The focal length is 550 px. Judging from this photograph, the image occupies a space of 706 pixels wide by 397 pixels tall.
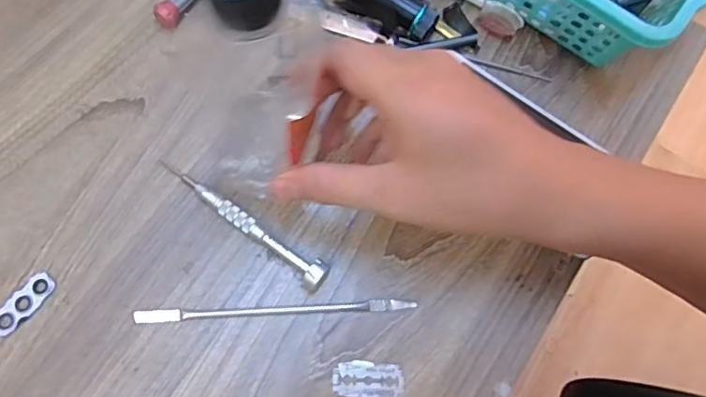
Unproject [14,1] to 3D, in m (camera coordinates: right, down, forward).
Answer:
(-0.246, -0.143, 0.375)

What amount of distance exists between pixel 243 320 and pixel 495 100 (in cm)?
19.4

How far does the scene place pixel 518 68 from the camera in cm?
40.3

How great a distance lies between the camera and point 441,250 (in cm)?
36.5

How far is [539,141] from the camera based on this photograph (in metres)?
0.278

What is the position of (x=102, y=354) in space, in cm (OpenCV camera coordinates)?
(-14.9, 9.3, 32.2)

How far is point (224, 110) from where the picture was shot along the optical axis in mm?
361

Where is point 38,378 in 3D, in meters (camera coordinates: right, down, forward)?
(-0.185, 0.106, 0.316)

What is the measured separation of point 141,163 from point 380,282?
0.174 metres

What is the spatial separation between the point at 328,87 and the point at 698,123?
1.246 metres

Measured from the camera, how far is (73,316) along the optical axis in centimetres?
32.6

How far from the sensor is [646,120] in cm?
40.1

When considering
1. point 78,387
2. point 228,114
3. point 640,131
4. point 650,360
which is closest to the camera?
point 78,387

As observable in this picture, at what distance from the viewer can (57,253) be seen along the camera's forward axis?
334mm

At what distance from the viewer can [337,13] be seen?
398 mm

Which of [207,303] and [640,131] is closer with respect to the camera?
[207,303]

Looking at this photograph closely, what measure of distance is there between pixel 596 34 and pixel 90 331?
37.6cm

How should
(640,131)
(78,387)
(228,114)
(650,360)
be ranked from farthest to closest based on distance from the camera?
(650,360), (640,131), (228,114), (78,387)

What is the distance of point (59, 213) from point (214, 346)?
0.132m

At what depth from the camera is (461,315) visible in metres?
0.354

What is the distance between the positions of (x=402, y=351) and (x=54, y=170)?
25.1 cm

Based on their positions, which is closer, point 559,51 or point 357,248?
point 357,248

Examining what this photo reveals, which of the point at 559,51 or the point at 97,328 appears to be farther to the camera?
the point at 559,51
